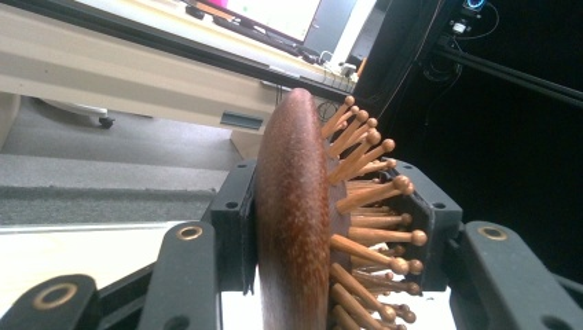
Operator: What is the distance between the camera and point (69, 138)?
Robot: Approximately 1.42 metres.
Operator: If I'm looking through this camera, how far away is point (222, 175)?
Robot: I'd estimate 1.67 metres.
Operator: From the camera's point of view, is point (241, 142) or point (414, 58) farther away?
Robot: point (241, 142)
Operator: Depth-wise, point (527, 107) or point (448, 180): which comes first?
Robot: Point (527, 107) is closest.
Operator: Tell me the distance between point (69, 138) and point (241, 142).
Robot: About 0.91 metres.
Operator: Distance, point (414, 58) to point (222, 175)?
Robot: Roughly 1.12 metres in a straight line.
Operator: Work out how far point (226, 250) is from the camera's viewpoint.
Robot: Roughly 0.08 metres.
